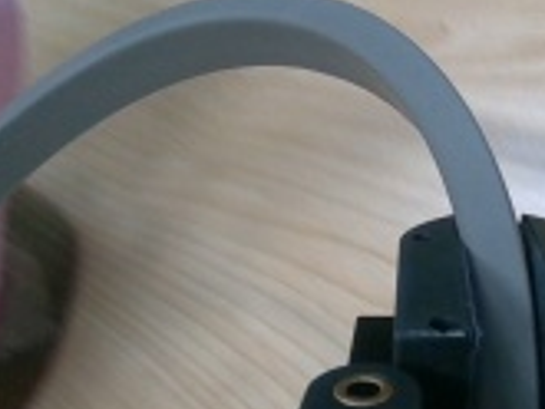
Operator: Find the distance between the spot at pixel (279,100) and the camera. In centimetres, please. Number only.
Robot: 32.6
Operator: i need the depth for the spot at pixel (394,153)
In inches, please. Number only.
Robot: 10.5
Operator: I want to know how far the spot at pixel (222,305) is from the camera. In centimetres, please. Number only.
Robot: 27.9
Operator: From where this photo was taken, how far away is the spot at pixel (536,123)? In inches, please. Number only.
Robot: 9.2
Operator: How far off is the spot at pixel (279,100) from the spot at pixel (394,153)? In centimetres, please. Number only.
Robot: 7.6
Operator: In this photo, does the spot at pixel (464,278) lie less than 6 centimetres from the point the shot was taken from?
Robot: no
